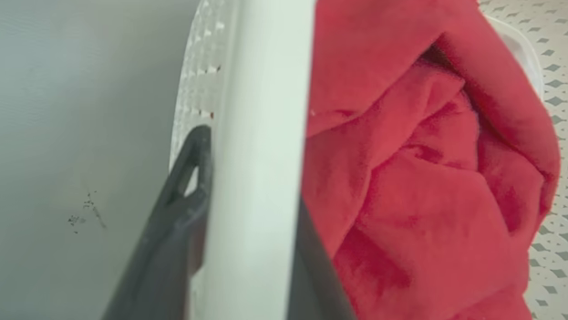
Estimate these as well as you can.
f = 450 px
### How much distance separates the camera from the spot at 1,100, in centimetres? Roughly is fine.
31

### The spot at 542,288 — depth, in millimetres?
287

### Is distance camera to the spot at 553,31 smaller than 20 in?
yep

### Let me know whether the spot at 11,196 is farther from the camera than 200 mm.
yep

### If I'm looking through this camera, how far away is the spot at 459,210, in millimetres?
155

